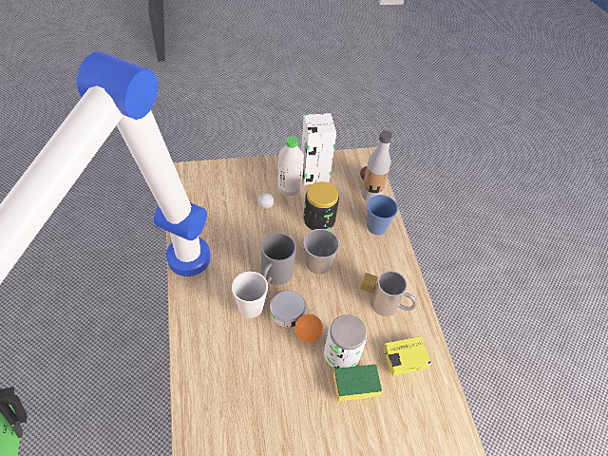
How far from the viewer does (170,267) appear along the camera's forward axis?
1.317m

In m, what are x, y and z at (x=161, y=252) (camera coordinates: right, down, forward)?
(-0.562, 0.096, 2.117)

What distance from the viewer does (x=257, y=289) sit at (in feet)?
4.138

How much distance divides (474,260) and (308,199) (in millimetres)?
1097

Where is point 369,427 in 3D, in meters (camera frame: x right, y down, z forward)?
(0.138, 0.422, 1.125)

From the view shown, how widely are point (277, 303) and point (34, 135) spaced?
1.776m

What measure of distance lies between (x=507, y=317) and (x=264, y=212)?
112.8 cm

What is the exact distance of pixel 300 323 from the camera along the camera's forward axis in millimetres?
1204

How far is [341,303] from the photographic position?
4.265 feet

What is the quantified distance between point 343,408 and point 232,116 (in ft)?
5.889

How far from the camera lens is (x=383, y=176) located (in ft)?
4.651

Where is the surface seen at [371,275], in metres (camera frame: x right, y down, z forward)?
(0.168, 0.117, 1.316)

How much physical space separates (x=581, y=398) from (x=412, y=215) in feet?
3.108

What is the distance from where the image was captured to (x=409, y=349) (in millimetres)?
1209

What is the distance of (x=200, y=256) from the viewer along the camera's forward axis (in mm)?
1316

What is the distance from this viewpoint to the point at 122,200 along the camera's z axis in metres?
2.259

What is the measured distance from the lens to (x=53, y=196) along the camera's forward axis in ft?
2.528

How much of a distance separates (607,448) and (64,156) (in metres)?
1.871
